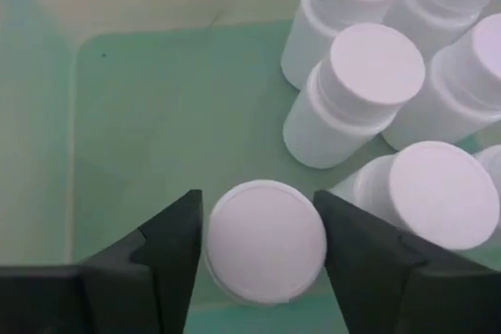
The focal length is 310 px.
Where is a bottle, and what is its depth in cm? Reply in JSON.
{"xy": [267, 240], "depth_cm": 9.1}
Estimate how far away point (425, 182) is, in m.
0.100
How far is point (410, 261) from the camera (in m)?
0.063
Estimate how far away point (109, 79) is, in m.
0.187
